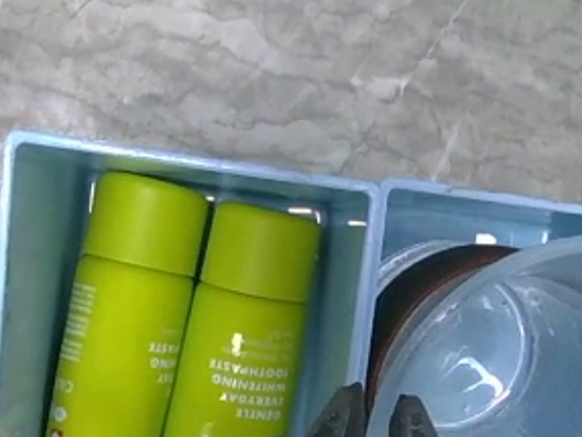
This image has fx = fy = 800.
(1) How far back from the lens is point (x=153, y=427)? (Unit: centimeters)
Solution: 20.9 cm.
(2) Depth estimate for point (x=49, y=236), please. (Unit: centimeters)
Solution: 19.5 cm.
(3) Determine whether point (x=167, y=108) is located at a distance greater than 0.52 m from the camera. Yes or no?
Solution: No.
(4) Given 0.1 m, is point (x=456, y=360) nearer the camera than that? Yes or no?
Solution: No.
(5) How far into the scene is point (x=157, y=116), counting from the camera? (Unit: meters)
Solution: 0.239 m.
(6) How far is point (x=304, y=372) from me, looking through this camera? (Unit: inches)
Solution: 8.7 in.
